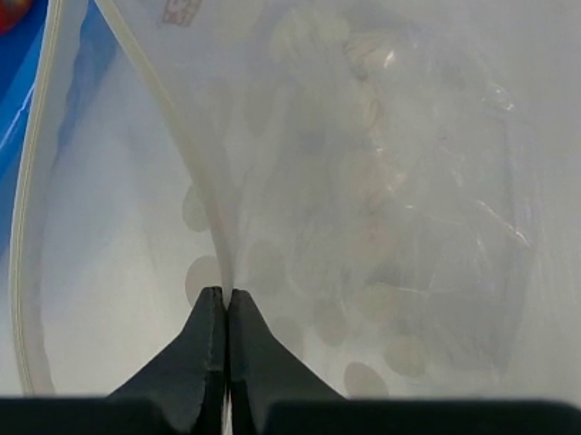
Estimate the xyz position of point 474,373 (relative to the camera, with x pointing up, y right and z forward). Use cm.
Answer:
(-9.7, 11.4, 35.7)

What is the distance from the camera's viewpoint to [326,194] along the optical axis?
351 mm

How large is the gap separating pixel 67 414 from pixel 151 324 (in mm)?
349

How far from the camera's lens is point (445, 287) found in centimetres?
35.2

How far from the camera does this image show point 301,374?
3.50 inches

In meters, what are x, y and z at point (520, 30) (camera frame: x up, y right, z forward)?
(0.108, 0.132, 0.338)

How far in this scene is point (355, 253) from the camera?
35.3 centimetres

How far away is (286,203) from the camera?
1.157 ft

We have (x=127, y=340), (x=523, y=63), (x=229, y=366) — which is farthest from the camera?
(x=127, y=340)

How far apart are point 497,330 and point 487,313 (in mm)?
13

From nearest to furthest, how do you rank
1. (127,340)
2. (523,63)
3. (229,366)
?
(229,366)
(523,63)
(127,340)

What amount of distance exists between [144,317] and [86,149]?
11.9 cm

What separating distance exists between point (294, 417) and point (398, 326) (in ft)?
1.086

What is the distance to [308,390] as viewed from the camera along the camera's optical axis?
82mm

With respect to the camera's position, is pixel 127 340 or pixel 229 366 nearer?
pixel 229 366

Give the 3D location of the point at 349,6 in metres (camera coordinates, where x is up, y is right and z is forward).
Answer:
(0.126, 0.035, 0.340)

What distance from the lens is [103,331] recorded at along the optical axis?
1.211 ft

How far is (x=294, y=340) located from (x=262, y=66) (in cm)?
17.4

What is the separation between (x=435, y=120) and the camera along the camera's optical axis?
34.4 cm

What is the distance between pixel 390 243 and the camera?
351 millimetres

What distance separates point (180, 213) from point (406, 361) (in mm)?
172

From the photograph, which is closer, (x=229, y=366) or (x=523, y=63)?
(x=229, y=366)
